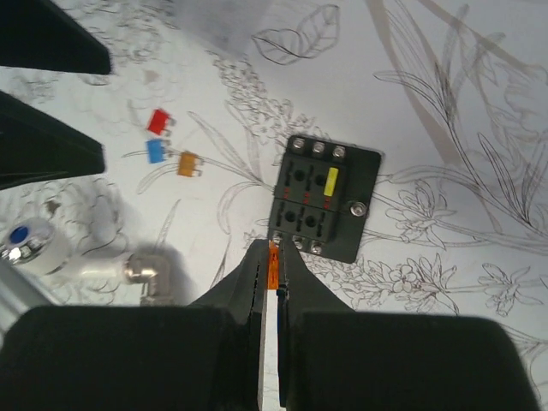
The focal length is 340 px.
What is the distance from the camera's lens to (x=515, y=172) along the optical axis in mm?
228

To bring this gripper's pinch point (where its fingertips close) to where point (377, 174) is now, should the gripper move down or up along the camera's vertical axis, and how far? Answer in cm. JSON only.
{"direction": "up", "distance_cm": 4.2}

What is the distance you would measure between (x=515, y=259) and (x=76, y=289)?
0.37 m

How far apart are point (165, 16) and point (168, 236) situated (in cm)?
18.0

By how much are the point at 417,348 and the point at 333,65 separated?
0.25m

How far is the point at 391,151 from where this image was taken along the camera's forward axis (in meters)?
0.24

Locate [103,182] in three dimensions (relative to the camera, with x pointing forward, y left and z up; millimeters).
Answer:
(298, 154, 22)

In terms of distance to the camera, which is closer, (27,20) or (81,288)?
(27,20)

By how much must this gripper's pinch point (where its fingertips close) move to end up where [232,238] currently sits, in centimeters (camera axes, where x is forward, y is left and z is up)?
(12.8, 3.1, -0.8)

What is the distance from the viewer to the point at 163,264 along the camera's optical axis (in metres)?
0.28

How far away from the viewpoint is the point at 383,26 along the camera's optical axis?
236 mm

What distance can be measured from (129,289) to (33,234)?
94mm

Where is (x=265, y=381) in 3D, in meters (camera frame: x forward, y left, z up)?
(0.287, 0.010, -0.149)

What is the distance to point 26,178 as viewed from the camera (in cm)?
13.4

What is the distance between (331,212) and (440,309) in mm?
111

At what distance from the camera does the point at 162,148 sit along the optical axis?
0.28m

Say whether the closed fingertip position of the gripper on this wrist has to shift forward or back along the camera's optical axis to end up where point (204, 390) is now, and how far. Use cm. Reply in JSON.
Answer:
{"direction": "back", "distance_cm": 11.6}

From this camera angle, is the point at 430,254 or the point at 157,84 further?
the point at 157,84

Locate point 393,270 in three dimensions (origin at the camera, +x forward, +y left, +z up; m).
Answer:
(0.253, -0.088, -0.047)

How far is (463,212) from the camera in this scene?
238 mm

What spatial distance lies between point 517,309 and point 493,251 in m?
0.04

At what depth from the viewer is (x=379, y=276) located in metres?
0.26

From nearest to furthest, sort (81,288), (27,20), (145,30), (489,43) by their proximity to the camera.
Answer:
(27,20) < (489,43) < (145,30) < (81,288)

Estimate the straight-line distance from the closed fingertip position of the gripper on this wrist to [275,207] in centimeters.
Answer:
9.9

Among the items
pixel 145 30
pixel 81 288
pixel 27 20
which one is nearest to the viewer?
pixel 27 20

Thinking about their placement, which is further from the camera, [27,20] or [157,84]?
[157,84]

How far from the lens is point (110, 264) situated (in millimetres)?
279
